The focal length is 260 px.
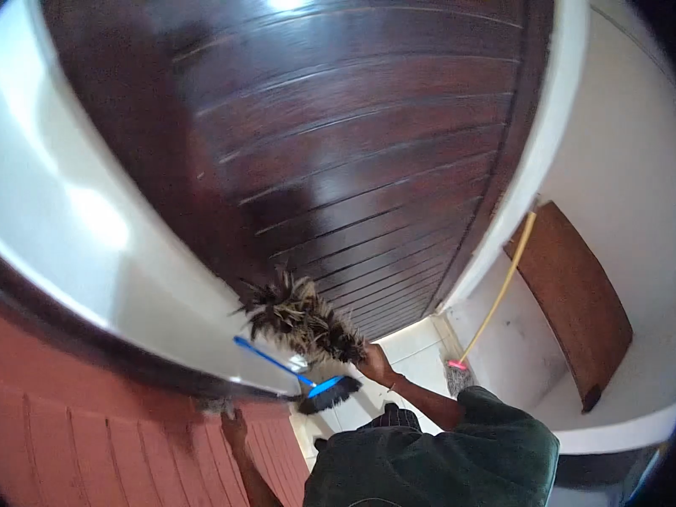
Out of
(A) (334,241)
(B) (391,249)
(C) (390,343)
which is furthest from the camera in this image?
(C) (390,343)

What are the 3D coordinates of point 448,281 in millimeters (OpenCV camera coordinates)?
(546, 135, 1195)

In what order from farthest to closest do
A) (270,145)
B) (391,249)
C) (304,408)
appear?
(304,408)
(391,249)
(270,145)

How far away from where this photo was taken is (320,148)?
38.2 centimetres

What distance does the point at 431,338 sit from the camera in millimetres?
1581

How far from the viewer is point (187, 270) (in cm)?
45.0

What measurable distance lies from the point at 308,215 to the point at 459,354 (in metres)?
1.45

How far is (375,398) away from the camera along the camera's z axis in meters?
1.41

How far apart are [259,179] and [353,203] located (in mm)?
204

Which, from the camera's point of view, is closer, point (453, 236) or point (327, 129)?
point (327, 129)

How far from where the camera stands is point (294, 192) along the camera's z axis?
17.02 inches

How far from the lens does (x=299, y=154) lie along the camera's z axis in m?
0.38

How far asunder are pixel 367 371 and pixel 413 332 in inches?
47.86

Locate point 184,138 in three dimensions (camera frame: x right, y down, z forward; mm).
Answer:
(-205, -157, 282)

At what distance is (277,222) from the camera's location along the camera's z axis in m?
0.47

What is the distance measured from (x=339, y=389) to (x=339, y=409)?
152 mm

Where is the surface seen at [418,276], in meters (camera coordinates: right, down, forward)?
(0.312, 0.089, 0.975)

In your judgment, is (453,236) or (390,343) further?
(390,343)

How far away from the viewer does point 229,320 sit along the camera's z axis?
2.245 ft

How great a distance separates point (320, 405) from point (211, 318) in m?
1.14

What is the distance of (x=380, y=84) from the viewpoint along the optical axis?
0.32m

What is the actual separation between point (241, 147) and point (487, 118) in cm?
50.2

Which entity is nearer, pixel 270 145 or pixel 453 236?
pixel 270 145
